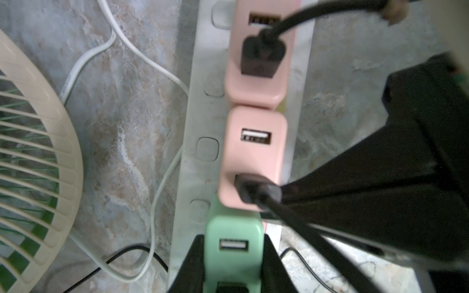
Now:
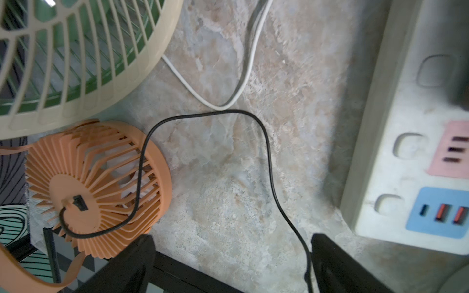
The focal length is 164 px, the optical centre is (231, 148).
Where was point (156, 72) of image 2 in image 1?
[65, 244]
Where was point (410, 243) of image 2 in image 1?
out of view
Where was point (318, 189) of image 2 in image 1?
out of view
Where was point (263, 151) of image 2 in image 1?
out of view
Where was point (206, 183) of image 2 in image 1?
out of view
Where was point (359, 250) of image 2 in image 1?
out of view
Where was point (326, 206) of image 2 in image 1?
out of view
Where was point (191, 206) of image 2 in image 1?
out of view
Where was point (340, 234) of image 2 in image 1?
out of view
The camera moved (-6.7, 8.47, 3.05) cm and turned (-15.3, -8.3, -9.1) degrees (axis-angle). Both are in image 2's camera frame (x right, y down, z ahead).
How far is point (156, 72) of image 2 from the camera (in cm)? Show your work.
Same point in image 1: (65, 244)
Lens distortion: small, but non-square pixels can throw off triangulation
Depth by eye: about 16.2 cm
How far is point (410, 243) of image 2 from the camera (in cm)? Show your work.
Same point in image 1: out of view, so can't triangulate
Depth by eye: about 12.3 cm
